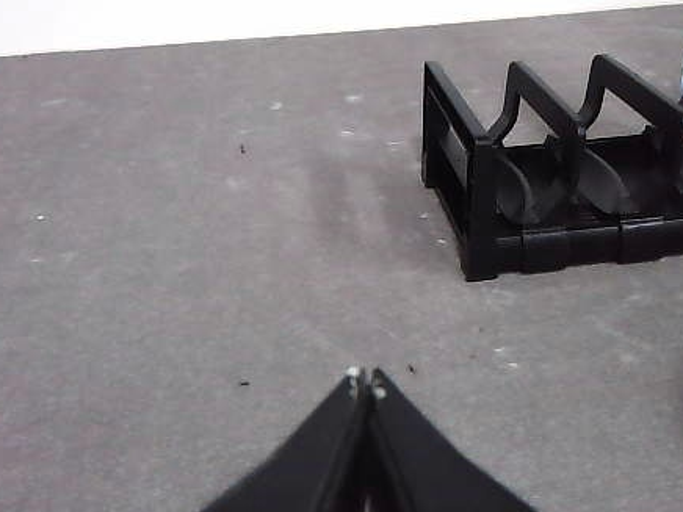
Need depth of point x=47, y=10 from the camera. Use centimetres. 71.4
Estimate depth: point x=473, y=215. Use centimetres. 34.6
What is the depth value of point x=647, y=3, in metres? 0.781
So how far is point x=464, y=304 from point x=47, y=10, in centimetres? 57.1
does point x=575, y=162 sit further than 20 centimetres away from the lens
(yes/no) yes
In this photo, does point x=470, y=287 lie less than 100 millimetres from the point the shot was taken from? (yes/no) no
